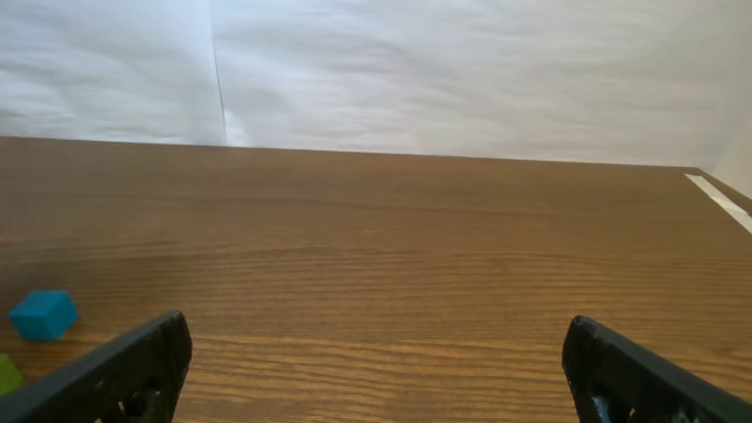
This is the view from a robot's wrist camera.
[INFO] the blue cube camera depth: 29 cm
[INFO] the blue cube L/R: left
